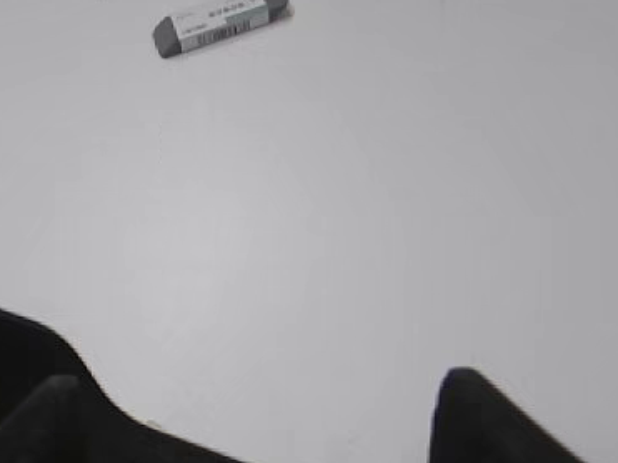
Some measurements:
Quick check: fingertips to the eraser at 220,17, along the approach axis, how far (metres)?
0.290

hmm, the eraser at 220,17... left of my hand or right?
left

